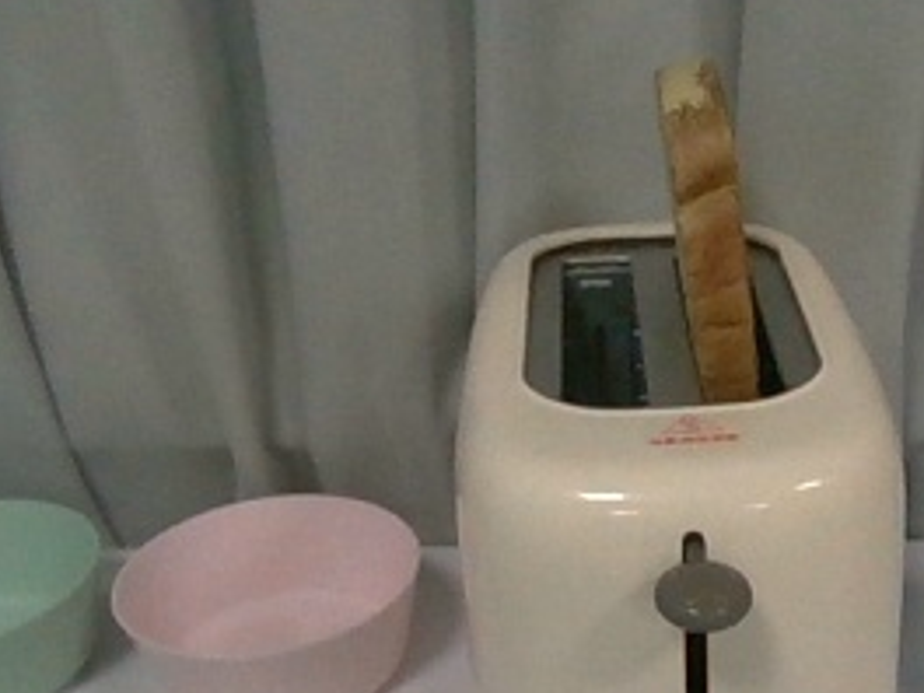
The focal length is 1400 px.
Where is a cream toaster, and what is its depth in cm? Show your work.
Pixel: (680, 558)
Edges: (463, 570), (901, 570)
Apparent size = 901 − 463 = 438 px
Physical size ≈ 12.1 cm
Distance from the camera = focal length × physical size / apparent size = 1400 × 12.1 / 438 = 38.7 cm
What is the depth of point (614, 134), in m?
0.528
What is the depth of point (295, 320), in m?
0.563
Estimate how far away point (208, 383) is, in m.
0.582
